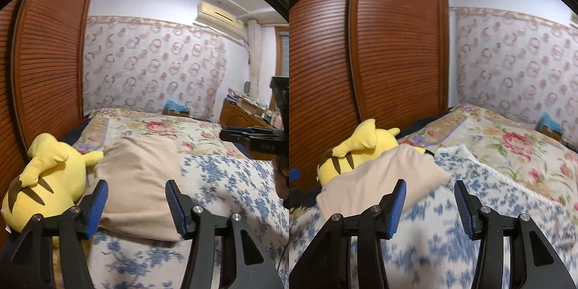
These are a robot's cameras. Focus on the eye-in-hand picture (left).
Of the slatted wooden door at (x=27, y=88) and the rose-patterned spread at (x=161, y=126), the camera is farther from the rose-patterned spread.
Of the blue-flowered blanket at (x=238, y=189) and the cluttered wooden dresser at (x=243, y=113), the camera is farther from the cluttered wooden dresser.
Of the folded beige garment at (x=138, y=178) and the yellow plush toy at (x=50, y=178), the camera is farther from the yellow plush toy.
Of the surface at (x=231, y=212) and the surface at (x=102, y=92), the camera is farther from the surface at (x=102, y=92).
